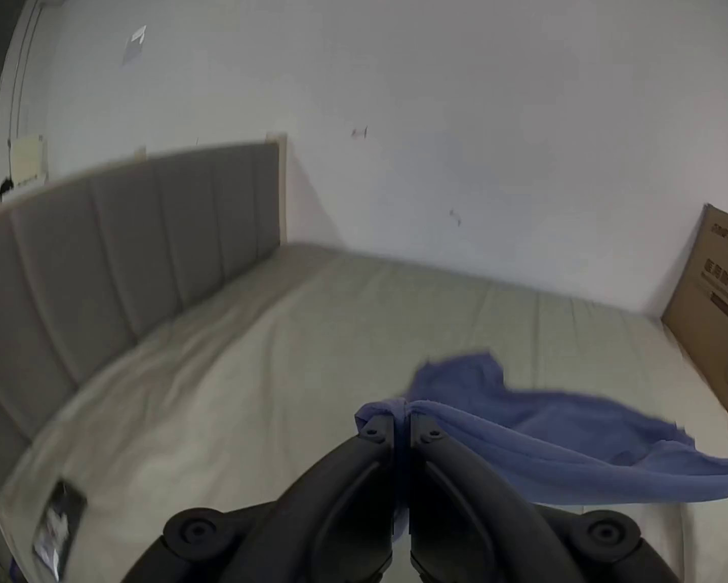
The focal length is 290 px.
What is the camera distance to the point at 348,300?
0.680 m

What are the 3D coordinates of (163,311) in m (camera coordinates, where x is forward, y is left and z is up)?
(0.545, 0.448, -0.043)

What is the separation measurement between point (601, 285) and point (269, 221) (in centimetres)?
114.7

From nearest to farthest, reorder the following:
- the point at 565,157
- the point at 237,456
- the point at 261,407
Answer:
the point at 237,456
the point at 261,407
the point at 565,157

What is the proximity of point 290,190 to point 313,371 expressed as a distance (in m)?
0.712

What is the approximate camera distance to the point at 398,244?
3.075 ft

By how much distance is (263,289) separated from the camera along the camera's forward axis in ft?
2.313

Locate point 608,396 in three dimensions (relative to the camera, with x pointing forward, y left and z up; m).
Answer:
(0.406, -0.481, -0.214)

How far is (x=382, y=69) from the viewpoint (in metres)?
0.689

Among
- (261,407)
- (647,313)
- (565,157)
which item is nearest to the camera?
(261,407)

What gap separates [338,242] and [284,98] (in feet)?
1.785

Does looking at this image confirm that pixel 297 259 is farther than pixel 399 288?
Yes

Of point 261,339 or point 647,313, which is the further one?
point 647,313

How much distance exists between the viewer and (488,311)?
67.4 centimetres

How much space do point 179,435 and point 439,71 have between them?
3.290 feet

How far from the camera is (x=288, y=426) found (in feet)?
1.210

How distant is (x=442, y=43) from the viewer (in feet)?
1.969

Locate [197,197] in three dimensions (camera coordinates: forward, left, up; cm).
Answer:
(57.9, 38.9, 21.2)

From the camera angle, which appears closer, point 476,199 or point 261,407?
point 261,407

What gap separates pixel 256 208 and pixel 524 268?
2.826 ft

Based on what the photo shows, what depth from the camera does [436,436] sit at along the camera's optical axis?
84 mm

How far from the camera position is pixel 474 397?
421 mm

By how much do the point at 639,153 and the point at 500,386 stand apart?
846 millimetres
